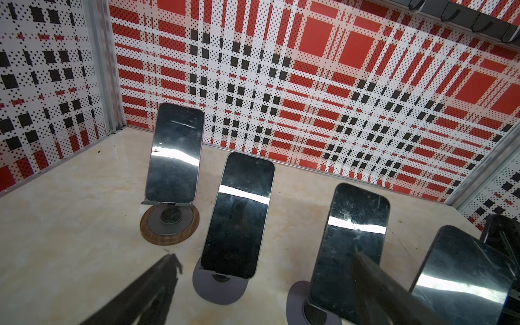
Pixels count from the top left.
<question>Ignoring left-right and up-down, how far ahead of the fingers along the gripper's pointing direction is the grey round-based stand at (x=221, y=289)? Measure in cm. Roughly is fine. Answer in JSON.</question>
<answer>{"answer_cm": 9}</answer>
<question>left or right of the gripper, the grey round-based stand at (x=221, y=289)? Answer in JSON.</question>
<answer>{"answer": "left"}</answer>
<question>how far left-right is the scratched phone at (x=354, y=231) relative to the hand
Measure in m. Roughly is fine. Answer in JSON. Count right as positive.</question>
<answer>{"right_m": 0.12}</answer>
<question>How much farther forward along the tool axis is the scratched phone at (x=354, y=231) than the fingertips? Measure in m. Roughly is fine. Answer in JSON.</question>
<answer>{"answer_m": 0.11}</answer>
